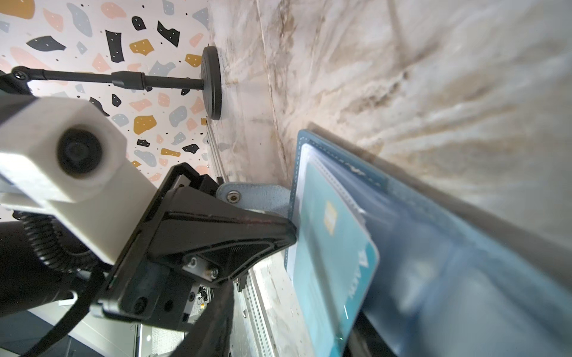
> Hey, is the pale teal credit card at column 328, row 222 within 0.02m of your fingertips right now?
no
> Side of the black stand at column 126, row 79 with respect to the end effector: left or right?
I'm going with left.
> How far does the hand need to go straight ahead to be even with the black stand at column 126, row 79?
The black stand at column 126, row 79 is 26.9cm ahead.
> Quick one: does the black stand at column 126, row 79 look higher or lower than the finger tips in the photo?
The black stand at column 126, row 79 is higher in the photo.
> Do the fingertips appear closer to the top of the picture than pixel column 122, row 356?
Yes.
